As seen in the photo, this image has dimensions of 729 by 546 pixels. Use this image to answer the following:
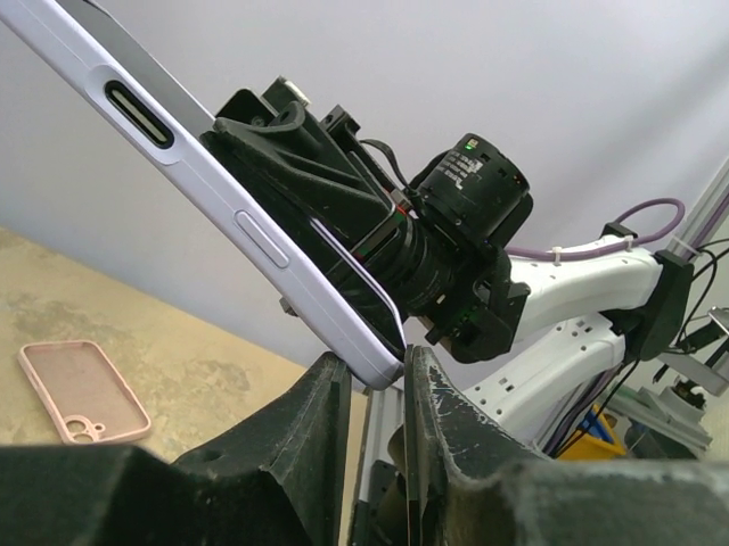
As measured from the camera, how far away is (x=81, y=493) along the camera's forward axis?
1.30 inches

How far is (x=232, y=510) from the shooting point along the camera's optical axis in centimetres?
4.7

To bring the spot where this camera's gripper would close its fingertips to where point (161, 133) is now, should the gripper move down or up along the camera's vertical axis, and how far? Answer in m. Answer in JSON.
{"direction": "up", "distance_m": 0.060}

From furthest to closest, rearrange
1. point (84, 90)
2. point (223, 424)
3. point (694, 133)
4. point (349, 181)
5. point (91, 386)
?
1. point (694, 133)
2. point (223, 424)
3. point (91, 386)
4. point (349, 181)
5. point (84, 90)

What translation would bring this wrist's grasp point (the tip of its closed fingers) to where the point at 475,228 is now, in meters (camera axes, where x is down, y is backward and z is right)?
(-0.054, -0.144, 0.063)

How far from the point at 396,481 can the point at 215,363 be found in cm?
29.0

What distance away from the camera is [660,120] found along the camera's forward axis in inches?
24.69

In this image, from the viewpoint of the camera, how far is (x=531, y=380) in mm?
470

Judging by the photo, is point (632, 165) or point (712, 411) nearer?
point (632, 165)

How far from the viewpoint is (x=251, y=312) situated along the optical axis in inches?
30.24

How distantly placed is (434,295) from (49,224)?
26.59 inches

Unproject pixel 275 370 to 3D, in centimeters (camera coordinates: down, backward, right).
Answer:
(13.8, -70.5, -12.5)

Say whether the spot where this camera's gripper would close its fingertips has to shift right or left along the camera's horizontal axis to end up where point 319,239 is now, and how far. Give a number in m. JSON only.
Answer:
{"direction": "left", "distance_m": 0.022}

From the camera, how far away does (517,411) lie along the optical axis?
460 millimetres

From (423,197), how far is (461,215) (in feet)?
0.09

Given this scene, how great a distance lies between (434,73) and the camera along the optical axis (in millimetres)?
639

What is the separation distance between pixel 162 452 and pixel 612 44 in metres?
0.71

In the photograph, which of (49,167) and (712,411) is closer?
(49,167)

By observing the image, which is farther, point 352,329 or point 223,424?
point 223,424

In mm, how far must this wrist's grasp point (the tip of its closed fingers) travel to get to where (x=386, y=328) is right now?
24

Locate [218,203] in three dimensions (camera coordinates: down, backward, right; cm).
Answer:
(-1.7, -12.3, -3.5)

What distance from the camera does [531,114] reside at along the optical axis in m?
0.64

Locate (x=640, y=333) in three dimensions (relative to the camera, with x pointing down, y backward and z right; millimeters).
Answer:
(61, -464, 275)

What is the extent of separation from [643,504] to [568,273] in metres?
0.40

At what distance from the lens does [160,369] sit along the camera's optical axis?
59.8 cm

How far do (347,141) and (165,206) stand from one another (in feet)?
1.78

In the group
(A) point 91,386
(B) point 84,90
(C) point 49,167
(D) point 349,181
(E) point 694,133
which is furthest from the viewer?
(C) point 49,167
